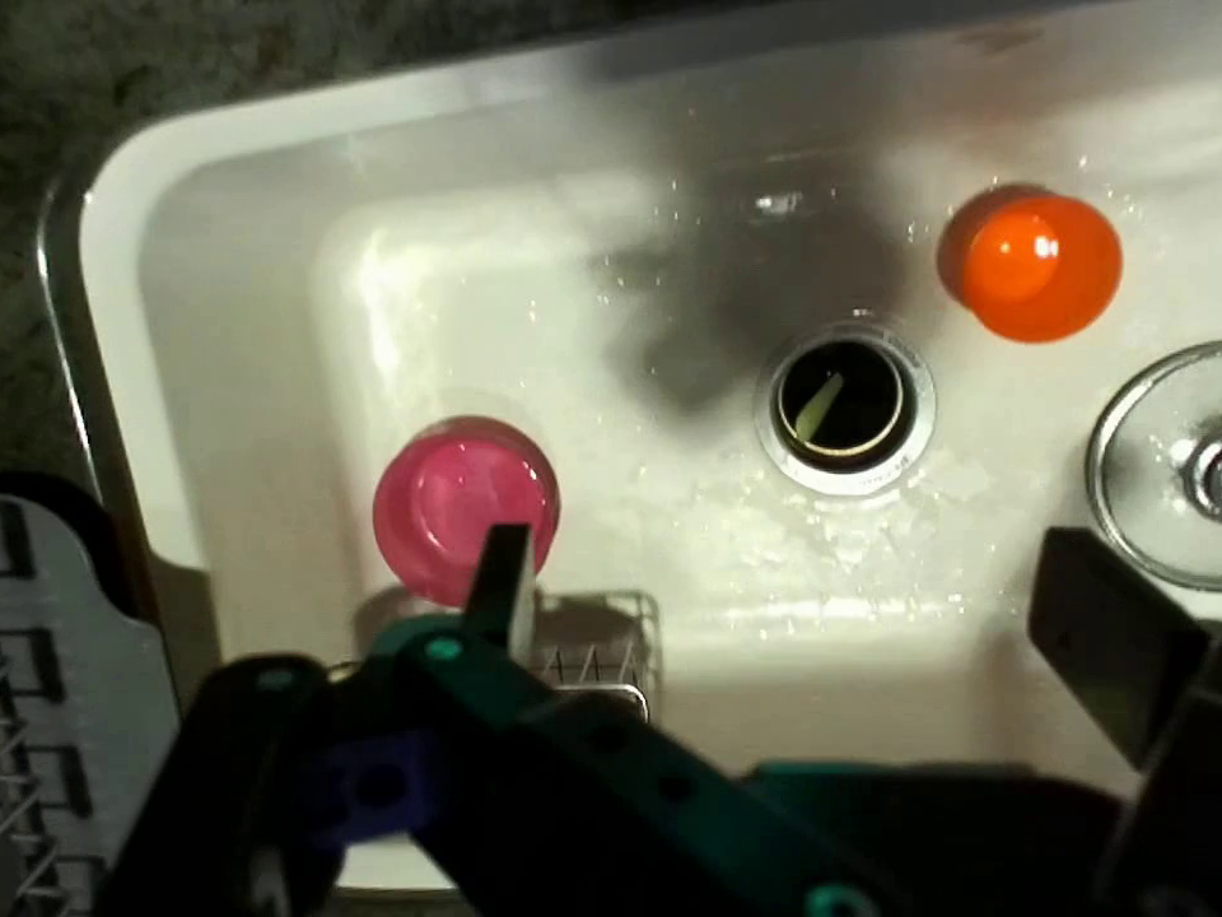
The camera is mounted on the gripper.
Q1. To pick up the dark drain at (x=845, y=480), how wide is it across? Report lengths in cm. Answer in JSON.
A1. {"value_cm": 10.7}

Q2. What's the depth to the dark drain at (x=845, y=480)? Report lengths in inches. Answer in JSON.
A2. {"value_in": 24.1}

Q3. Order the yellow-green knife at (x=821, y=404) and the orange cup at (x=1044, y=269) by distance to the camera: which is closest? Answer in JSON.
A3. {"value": "orange cup"}

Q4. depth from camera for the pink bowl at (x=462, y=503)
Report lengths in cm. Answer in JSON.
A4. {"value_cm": 64.6}

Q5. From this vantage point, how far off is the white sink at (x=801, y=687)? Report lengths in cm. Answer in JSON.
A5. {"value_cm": 62.6}

